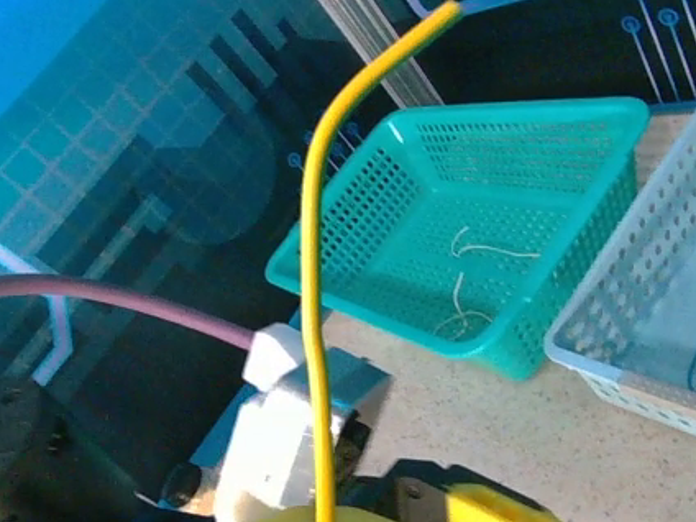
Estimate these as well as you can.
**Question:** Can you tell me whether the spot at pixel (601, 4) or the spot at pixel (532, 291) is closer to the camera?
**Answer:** The spot at pixel (532, 291).

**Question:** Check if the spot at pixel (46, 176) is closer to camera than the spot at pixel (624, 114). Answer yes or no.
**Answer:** No.

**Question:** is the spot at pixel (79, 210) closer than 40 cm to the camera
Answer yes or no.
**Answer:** No.

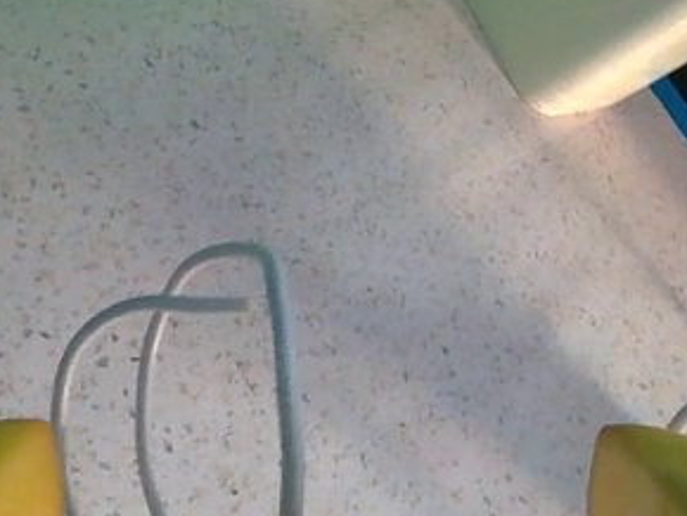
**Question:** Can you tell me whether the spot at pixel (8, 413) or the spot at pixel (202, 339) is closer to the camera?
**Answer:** The spot at pixel (8, 413).

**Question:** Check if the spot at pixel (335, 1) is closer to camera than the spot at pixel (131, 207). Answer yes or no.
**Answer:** No.

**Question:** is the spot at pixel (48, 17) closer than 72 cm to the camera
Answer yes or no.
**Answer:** Yes.

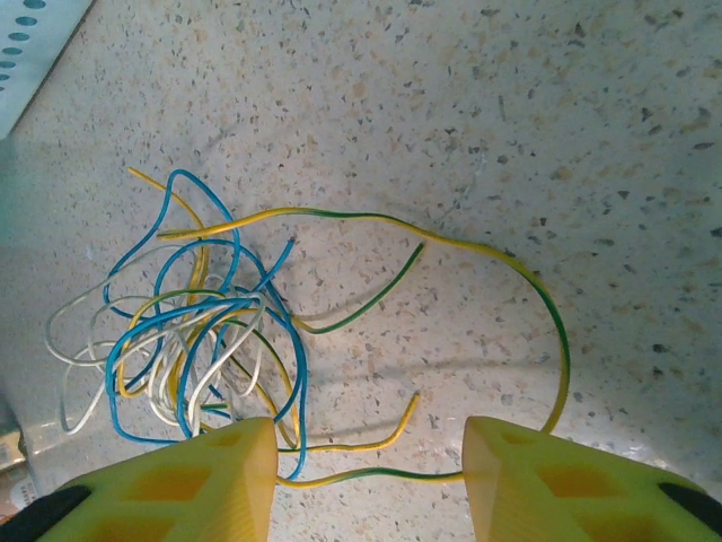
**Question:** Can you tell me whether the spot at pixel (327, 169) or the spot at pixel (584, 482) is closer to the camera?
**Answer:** The spot at pixel (584, 482).

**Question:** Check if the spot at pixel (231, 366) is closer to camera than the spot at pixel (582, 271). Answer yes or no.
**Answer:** No.

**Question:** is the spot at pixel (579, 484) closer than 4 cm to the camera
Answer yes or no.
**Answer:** No.

